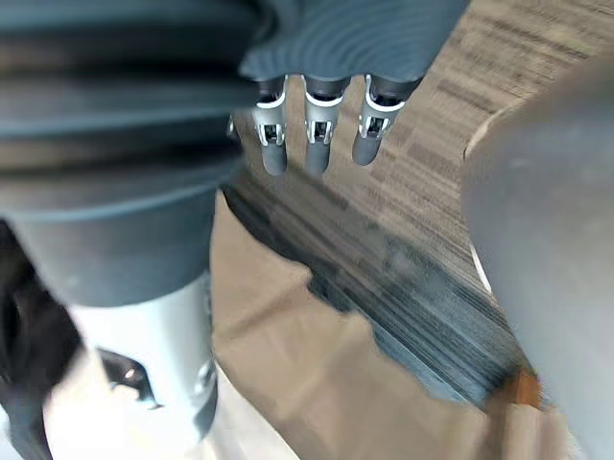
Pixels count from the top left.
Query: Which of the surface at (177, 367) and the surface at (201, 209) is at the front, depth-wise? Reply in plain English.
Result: Measured from the camera, the closer of the surface at (177, 367) and the surface at (201, 209) is the surface at (201, 209).
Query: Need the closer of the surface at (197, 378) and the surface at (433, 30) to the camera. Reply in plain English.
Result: Weighing the surface at (197, 378) against the surface at (433, 30) for camera distance, the nearer is the surface at (433, 30).
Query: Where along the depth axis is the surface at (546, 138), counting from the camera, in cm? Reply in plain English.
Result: The distance between the lens and the surface at (546, 138) is 12.5 cm.
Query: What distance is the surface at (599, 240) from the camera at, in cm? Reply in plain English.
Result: The depth of the surface at (599, 240) is 10.1 cm.
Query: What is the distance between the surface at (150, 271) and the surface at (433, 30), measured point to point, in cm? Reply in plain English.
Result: The vector from the surface at (150, 271) to the surface at (433, 30) has a length of 9.0 cm.
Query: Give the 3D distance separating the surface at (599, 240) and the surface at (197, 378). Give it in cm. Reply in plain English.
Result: The distance separating the surface at (599, 240) and the surface at (197, 378) is roughly 14.9 cm.
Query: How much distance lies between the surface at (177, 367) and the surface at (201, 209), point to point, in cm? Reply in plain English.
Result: A string stretched from the surface at (177, 367) to the surface at (201, 209) would measure 5.4 cm.
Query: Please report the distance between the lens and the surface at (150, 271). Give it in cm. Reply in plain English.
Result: Measured from the camera, the surface at (150, 271) is 6.9 cm away.
